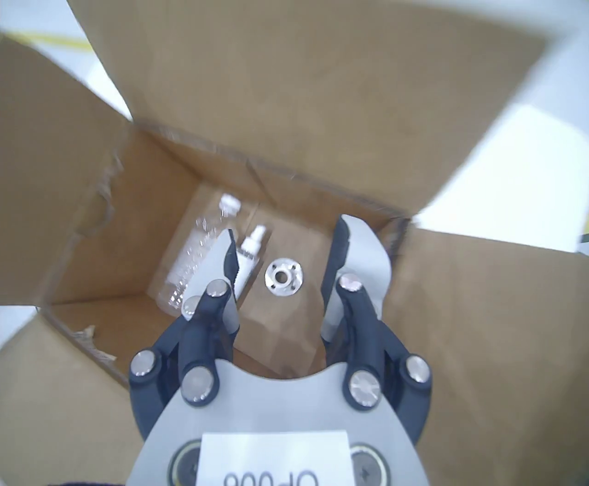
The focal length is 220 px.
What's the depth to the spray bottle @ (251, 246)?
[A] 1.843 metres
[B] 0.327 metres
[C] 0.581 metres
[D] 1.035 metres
B
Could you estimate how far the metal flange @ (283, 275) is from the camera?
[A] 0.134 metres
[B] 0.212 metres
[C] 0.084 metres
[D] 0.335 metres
D
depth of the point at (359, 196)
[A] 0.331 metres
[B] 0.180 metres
B
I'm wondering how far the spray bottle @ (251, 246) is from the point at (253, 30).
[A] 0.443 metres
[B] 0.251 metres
B
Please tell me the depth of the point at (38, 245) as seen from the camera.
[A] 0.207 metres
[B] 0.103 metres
A
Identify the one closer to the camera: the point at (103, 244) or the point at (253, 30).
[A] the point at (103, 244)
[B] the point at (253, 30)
B
